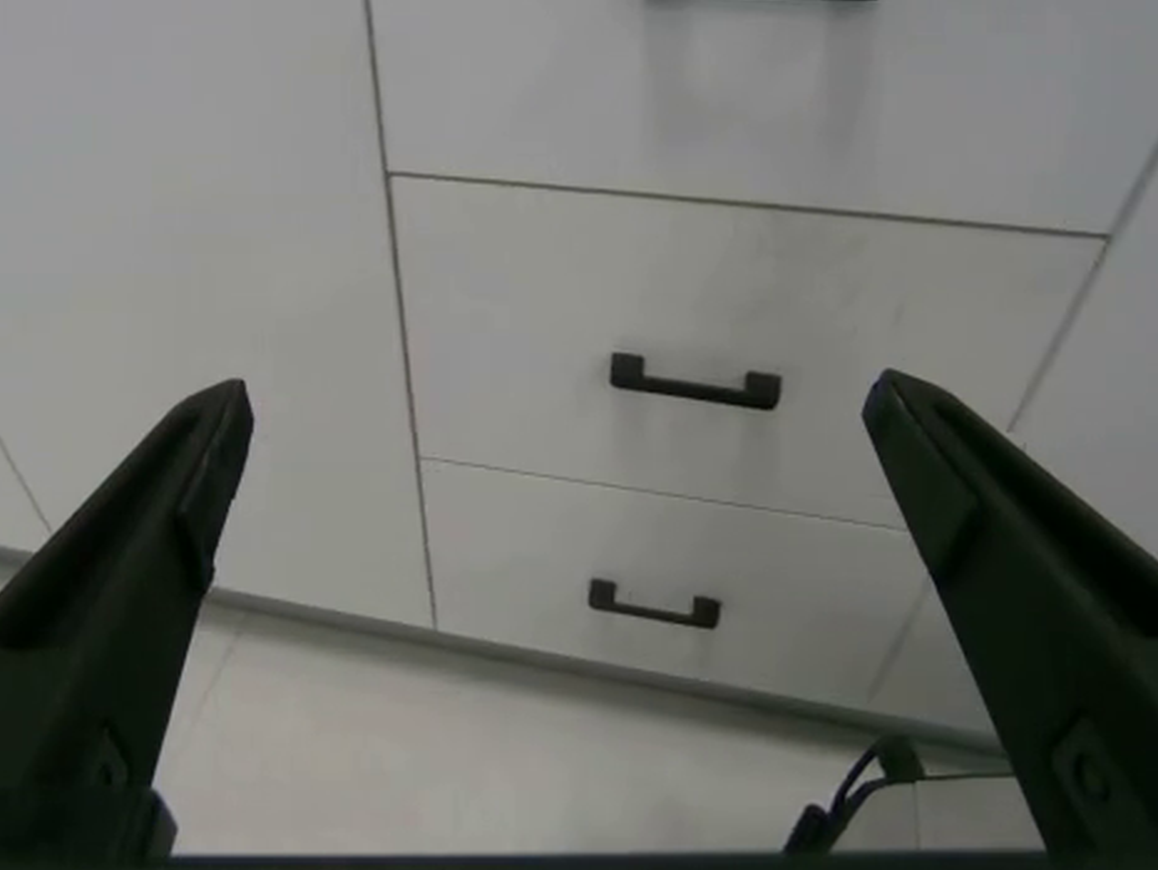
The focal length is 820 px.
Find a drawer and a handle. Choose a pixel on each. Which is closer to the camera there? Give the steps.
Drawer: at (562, 279), depth ≈ 46.2 cm
Handle: at (600, 592), depth ≈ 62.1 cm
Comparison: 46.2 < 62.1
Closer: drawer
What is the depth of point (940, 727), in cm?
64.2
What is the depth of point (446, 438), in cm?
56.1
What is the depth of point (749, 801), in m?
0.712
